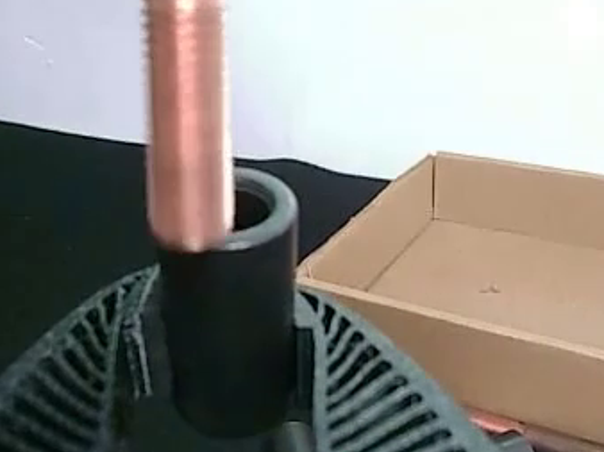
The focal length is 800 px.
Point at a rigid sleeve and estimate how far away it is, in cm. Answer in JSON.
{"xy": [226, 313], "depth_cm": 10.6}
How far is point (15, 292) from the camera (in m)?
0.430
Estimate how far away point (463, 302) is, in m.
0.384
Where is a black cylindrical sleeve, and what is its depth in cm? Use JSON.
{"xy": [226, 358], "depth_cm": 11.1}
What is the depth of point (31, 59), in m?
0.672
